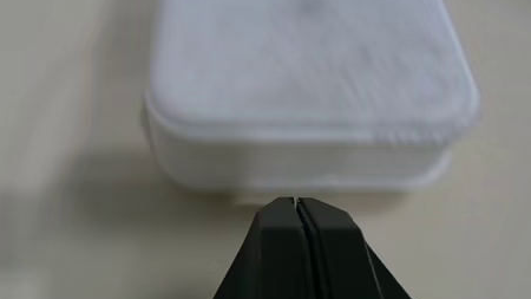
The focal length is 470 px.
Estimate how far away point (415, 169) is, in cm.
11.3
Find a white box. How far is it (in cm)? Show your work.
Position in the image: (312, 71)
Edge pixels: (155, 44), (459, 44)
Apparent size = 459 - 155 = 304 px
Actual size: about 7.4 cm
Distance from the camera = focal length * actual size / apparent size = 470 * 7.4 / 304 = 11.4 cm
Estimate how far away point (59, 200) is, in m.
0.126
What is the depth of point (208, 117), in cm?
10.0
